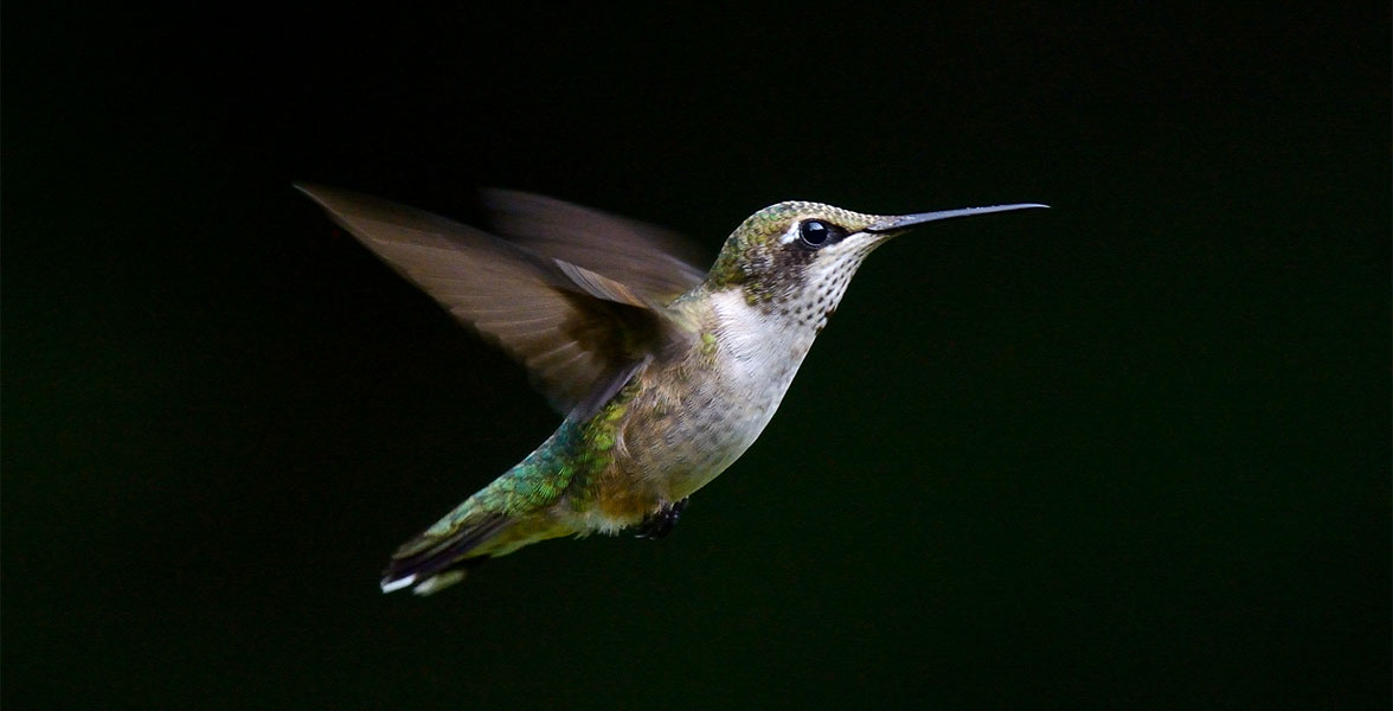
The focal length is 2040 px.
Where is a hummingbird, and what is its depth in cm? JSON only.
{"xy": [620, 353], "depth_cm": 21.2}
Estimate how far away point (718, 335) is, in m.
0.210
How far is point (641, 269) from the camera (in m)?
0.243
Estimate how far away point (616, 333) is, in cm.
20.8
